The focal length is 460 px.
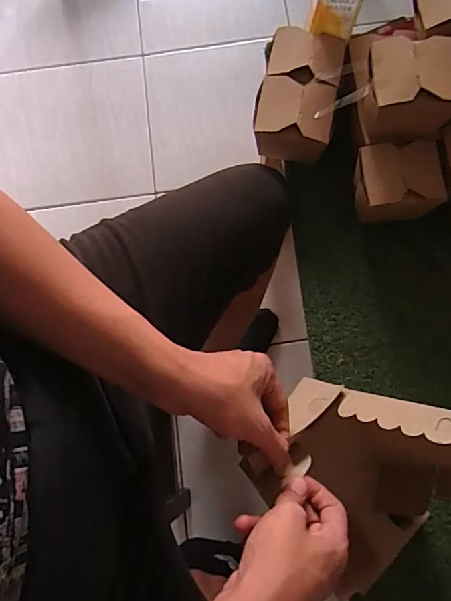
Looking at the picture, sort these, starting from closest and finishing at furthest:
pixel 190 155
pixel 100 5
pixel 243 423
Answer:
pixel 243 423 < pixel 190 155 < pixel 100 5

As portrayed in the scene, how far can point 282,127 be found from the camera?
575mm

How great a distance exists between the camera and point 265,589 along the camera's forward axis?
12.73 inches

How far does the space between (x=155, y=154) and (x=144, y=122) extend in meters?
0.098

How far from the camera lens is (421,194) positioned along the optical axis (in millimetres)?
551

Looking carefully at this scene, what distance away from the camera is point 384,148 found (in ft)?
1.882

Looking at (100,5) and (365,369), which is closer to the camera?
(365,369)

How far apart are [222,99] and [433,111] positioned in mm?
793

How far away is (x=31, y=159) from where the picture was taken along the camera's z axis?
49.00 inches

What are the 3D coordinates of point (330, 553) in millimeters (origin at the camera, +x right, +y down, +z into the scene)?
(80, 192, 360)

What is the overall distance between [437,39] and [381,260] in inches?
10.68

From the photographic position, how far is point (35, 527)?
34.2cm

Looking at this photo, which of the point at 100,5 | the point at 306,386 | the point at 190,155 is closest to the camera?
the point at 306,386

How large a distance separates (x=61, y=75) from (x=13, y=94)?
13.9cm

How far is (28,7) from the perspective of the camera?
135.6cm

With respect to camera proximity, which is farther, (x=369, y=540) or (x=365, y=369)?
(x=365, y=369)

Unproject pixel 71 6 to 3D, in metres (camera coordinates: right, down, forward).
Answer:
(-0.449, -0.859, 1.305)

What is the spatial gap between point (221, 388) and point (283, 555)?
0.126m

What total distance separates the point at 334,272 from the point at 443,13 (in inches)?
13.03

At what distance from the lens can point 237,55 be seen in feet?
3.943

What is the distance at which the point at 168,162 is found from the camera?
47.72 inches

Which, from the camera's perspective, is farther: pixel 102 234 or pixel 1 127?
pixel 1 127

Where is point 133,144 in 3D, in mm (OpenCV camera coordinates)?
(-247, -421, 1223)
